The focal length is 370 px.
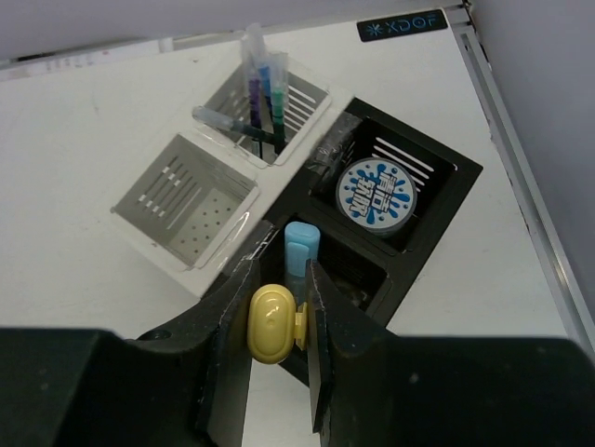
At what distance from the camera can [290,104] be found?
1.003 ft

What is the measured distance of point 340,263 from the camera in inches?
10.92

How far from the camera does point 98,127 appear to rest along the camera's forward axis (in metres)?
0.433

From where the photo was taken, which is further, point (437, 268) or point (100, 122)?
point (100, 122)

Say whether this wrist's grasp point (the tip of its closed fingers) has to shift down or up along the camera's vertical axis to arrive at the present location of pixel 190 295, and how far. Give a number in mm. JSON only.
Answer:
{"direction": "down", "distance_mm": 51}

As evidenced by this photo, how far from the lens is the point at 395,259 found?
237mm

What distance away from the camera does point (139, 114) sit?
1.430ft

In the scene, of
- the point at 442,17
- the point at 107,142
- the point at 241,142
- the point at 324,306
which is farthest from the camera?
the point at 442,17

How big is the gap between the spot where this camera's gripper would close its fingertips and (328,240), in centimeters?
10.5

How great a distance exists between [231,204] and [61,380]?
34.0cm

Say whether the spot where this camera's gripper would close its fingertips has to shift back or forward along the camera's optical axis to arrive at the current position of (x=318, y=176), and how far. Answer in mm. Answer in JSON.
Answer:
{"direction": "forward", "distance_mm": 107}

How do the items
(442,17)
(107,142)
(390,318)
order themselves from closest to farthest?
(390,318) < (107,142) < (442,17)

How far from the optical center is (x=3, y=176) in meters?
0.420

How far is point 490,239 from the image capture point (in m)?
0.370

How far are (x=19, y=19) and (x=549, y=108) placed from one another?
2.052 feet

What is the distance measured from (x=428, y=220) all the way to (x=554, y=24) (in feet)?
0.968

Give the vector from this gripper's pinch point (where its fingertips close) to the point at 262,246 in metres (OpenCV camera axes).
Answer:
(-0.017, -0.005, 0.094)

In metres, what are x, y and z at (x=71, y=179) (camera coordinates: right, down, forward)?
(-0.260, -0.057, 0.414)

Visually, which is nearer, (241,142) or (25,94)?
(241,142)

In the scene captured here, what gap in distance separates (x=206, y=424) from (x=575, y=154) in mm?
440

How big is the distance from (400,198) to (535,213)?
0.201m

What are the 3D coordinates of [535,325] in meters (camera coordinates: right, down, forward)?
(0.227, 0.092, 0.344)

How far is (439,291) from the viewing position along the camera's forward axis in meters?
0.357

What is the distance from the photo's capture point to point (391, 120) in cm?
26.8

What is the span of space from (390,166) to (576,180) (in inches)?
8.94

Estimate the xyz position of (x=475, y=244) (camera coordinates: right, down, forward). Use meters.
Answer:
(0.181, 0.016, 0.370)

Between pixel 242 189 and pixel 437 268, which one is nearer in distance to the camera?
pixel 242 189
